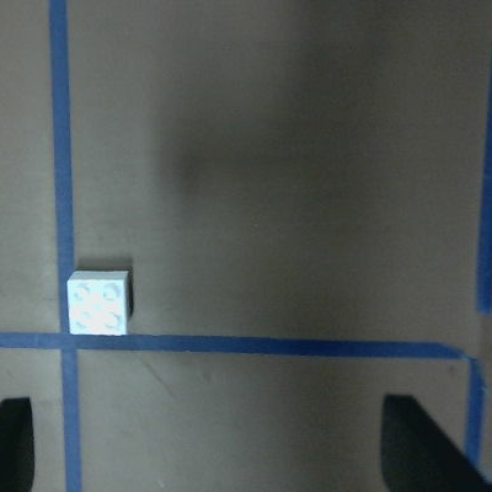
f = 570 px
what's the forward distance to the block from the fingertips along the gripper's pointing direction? 16.3 cm
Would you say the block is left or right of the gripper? left
